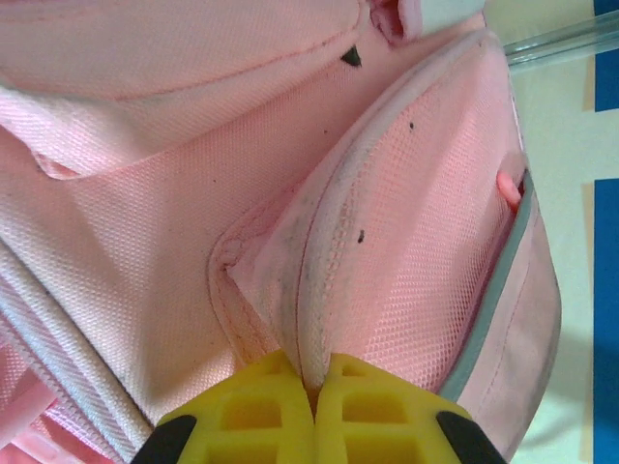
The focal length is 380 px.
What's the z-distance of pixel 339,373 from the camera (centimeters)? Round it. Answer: 8 cm
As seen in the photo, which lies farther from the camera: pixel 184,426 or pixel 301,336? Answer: Pixel 301,336
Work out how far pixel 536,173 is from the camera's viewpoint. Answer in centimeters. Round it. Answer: 63 cm
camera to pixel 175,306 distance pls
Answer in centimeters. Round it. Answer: 10 cm
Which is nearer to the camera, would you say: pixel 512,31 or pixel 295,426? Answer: Pixel 295,426
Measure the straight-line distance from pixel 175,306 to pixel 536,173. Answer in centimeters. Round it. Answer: 68 cm
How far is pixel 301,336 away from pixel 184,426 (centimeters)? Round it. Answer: 3 cm
